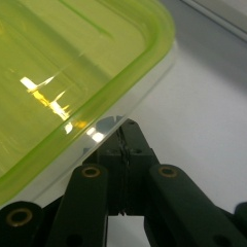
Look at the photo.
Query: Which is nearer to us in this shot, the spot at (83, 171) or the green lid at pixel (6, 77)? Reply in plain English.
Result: Comparing how far the spot at (83, 171) and the green lid at pixel (6, 77) are from the camera, the nearer is the spot at (83, 171).
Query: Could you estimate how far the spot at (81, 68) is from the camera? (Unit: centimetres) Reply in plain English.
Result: The estimated depth of the spot at (81, 68) from the camera is 13.7cm.
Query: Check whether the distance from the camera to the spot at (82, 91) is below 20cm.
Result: Yes.
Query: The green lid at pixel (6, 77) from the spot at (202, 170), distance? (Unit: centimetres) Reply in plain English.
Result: A string stretched from the green lid at pixel (6, 77) to the spot at (202, 170) would measure 12.5cm.
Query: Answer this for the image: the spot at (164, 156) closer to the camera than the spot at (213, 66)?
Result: Yes.
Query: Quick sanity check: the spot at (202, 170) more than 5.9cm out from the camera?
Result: Yes.
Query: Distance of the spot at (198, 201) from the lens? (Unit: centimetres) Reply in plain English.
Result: The spot at (198, 201) is at a depth of 6.0cm.
